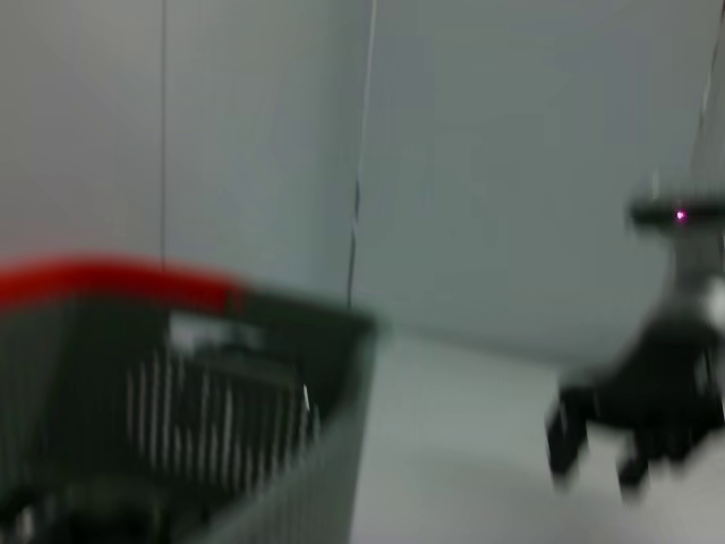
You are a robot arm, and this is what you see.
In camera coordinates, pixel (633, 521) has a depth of 636 mm.
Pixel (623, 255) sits 830 mm from the camera.
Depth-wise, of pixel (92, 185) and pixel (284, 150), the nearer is pixel (92, 185).
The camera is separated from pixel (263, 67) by 702 mm.
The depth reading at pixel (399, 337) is 946 mm.
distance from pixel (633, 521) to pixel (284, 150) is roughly 507 mm
